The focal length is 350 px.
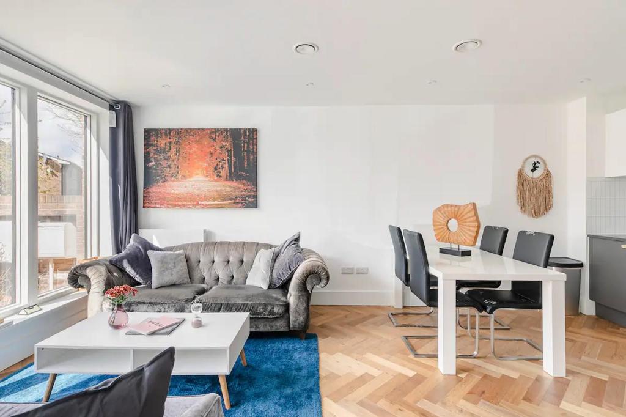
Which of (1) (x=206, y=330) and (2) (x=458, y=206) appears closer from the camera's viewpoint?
(1) (x=206, y=330)

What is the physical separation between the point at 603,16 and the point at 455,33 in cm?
86

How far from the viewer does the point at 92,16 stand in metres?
2.21

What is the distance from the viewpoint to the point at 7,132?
2.96 meters

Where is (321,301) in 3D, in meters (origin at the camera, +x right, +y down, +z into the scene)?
(0.10, 1.10, 4.18)

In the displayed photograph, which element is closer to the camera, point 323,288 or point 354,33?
point 354,33

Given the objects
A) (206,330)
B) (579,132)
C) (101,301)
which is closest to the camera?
(206,330)

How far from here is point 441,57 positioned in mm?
2828

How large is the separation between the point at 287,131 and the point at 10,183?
2.68 meters

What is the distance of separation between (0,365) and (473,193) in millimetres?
4665

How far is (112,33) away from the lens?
2.41 metres

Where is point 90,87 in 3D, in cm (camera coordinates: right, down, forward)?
(-225, -122, 354)

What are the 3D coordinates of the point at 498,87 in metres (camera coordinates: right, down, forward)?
(1.86, -1.22, 3.51)

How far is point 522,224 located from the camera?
4.16 m

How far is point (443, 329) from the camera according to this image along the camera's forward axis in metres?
2.45

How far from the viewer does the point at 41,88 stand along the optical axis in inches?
125

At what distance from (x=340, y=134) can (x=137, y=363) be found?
3.13 m

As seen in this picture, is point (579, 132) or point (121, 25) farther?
point (579, 132)

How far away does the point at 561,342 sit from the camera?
241cm

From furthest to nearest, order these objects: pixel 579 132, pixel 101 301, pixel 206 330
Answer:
1. pixel 579 132
2. pixel 101 301
3. pixel 206 330

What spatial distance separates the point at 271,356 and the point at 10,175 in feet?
8.76

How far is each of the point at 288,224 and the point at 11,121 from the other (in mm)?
2752

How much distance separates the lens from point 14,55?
107 inches
